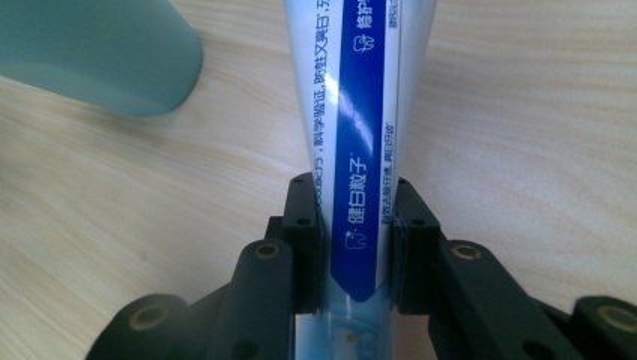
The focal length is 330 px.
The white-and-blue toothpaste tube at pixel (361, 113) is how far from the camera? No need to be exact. Maybe 8 centimetres.
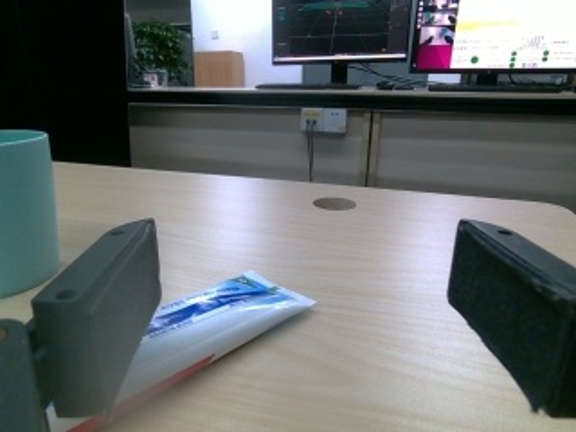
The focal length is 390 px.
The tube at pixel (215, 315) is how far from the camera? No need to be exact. Maybe 20 centimetres.
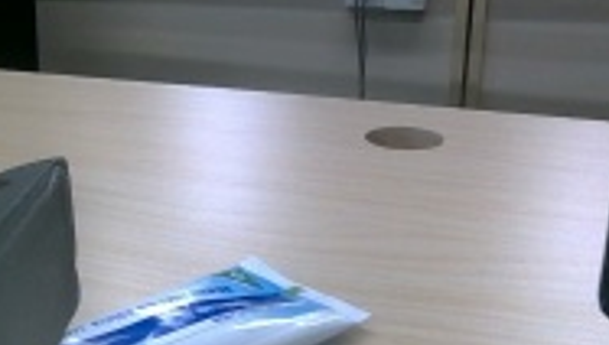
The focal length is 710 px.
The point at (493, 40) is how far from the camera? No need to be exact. Maybe 145 centimetres.
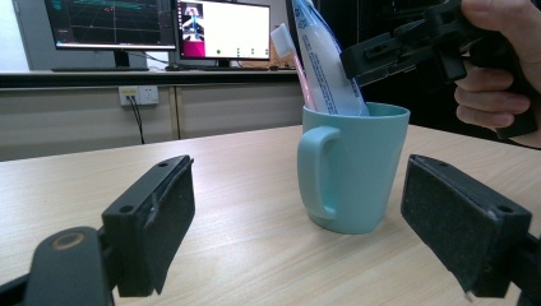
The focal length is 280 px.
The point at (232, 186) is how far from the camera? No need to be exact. Maybe 32 centimetres.
